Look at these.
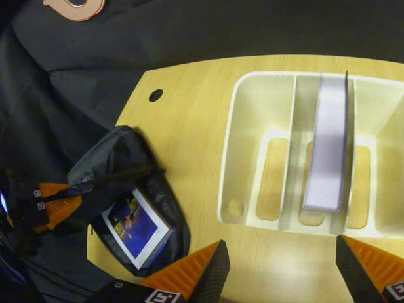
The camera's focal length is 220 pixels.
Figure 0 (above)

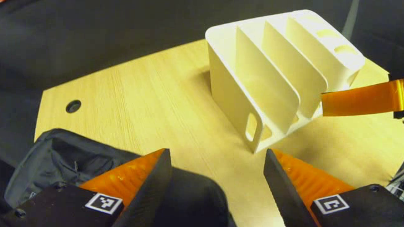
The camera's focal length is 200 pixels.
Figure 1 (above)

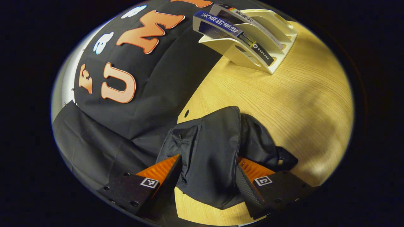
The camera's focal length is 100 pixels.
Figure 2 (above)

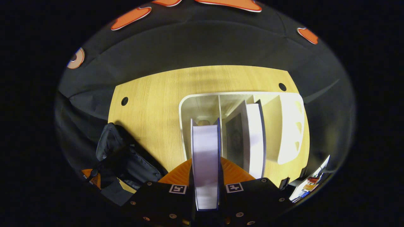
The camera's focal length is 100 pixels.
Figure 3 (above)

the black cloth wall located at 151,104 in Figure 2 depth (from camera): 670 millimetres
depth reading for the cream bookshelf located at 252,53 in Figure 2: 155 millimetres
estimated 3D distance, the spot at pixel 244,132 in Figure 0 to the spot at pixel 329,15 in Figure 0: 324 millimetres
